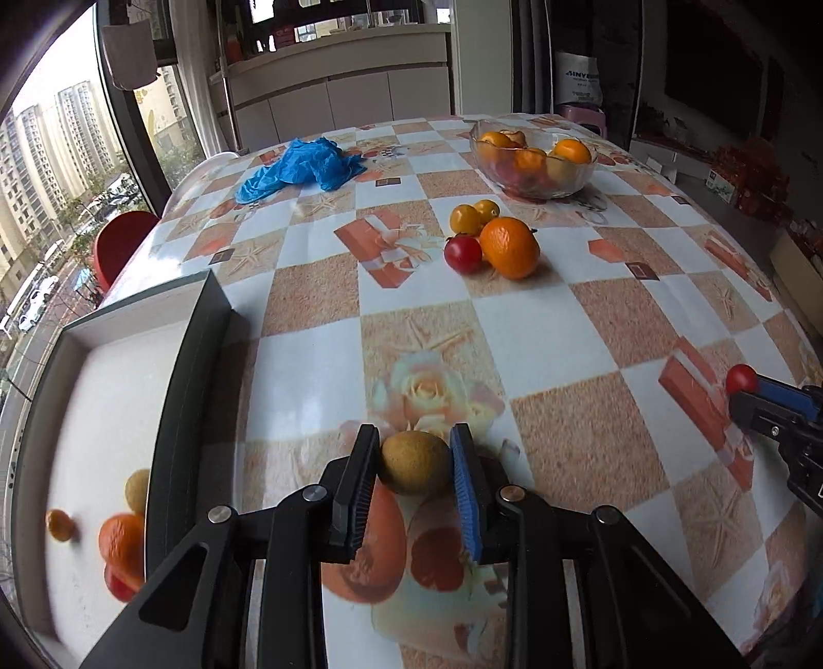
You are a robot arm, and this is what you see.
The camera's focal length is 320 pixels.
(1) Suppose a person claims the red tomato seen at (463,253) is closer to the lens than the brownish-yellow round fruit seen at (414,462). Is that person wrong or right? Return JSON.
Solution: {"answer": "wrong"}
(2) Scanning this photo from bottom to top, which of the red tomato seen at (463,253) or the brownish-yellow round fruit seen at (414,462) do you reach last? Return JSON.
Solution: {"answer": "the red tomato"}
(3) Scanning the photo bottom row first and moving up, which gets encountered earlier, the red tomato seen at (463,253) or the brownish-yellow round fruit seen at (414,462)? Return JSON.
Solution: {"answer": "the brownish-yellow round fruit"}
